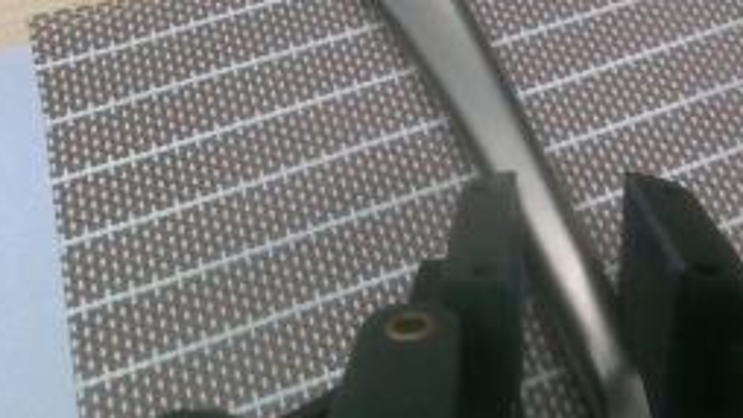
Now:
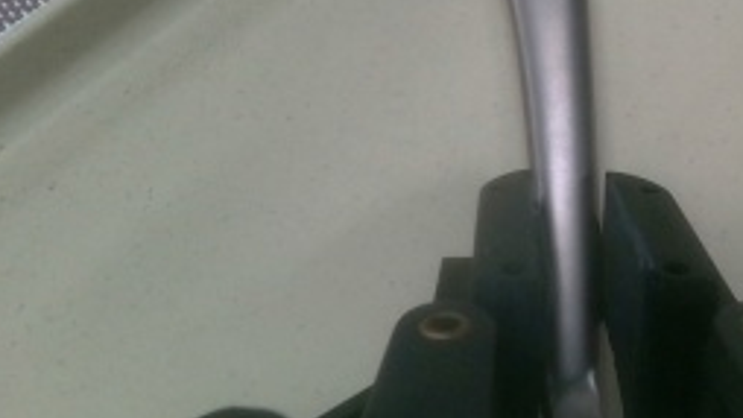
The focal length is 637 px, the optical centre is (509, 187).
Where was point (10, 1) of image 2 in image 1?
out of view
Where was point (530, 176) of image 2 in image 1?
moved
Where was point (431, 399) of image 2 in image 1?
on the gripper
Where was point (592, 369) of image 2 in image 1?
moved
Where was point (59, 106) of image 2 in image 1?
out of view
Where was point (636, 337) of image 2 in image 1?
on the gripper
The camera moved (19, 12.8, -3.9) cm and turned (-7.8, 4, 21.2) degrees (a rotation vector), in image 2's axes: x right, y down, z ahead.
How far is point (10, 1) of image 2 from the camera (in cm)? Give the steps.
In image 1: out of view, so can't triangulate
Depth ≈ 12.9 cm
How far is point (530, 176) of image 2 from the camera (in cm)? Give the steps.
In image 1: it moved, so can't triangulate
Depth ≈ 9.9 cm
